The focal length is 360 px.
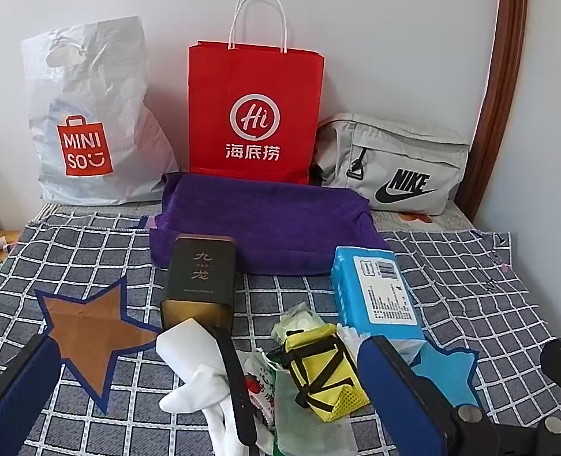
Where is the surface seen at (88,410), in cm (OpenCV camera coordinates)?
(-18.2, 18.4, 28.0)

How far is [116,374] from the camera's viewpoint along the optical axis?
0.32m

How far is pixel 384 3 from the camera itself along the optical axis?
2.019ft

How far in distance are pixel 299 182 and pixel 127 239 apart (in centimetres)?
33.4

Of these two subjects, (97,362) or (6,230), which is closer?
(97,362)

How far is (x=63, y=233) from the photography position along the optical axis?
0.48 metres

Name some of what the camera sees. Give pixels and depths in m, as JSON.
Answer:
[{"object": "folded purple towel", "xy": [262, 223], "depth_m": 0.598}, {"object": "dark tea tin", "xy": [199, 286], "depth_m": 0.374}, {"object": "black strap", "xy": [236, 390], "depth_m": 0.295}]

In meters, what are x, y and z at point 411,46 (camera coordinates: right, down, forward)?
(0.307, -0.394, 0.678)

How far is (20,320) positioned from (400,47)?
84.7 centimetres

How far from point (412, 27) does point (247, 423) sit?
2.569 feet

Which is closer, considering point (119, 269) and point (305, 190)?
point (119, 269)

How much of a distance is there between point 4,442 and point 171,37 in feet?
2.27

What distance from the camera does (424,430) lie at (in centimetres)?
7.1

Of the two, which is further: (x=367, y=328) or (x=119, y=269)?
(x=119, y=269)

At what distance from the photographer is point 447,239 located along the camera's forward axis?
0.67 meters

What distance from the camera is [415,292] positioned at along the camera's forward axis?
519 mm

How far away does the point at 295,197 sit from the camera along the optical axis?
2.166ft

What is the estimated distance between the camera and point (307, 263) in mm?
497
